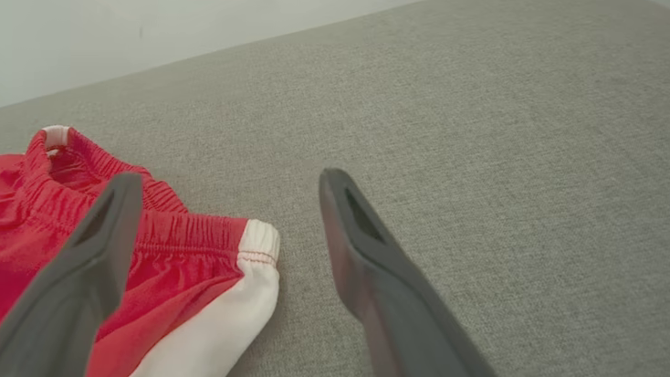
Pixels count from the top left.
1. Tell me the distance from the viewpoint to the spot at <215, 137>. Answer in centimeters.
I'd estimate 28.7 cm.
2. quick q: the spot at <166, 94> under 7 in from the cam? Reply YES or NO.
NO.
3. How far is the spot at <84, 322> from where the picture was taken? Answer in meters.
Close to 0.072 m.
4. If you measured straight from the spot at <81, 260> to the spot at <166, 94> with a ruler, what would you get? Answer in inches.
About 12.1 in apart.
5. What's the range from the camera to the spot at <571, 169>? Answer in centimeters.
It's 23.4 cm away.
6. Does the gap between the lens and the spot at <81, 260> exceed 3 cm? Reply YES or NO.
YES.
